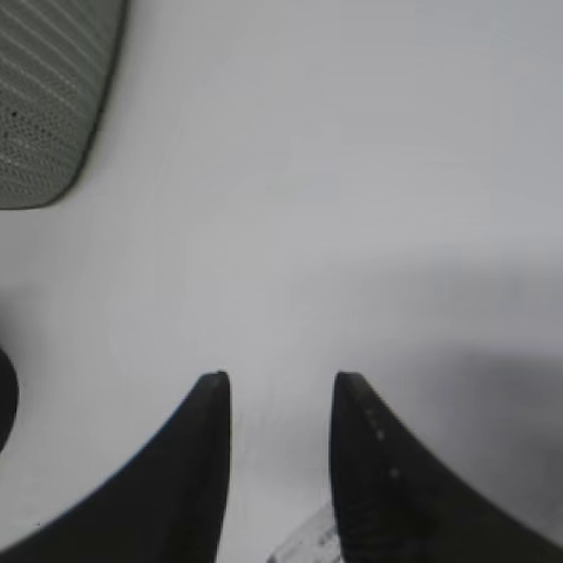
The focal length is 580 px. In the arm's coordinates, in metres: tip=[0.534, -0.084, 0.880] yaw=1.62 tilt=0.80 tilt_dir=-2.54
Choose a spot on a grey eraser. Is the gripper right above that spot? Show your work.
Grey eraser: at (311, 547)
Spot straight below the gripper: (419, 434)
Gap right in the picture ~ -0.039 m
Gap up in the picture ~ -0.039 m
Picture right, in the arm's axes = (cos(yaw), sin(yaw)) = (cos(1.62), sin(1.62)) = (-0.049, 0.999)
Picture up, in the arm's axes = (-sin(yaw), cos(yaw)) = (-0.999, -0.049)
Move = gap right * picture right + gap up * picture up = -0.039 * (-0.049, 0.999) + (-0.039) * (-0.999, -0.049) = (0.041, -0.037) m
New position = tip + move = (0.534, -0.084) + (0.041, -0.037) = (0.575, -0.121) m
Distance to move = sqrt(0.041**2 + (-0.037)**2) = 0.055 m
Lined up (within 0.02 m)? 0.055 >= 0.02, so no
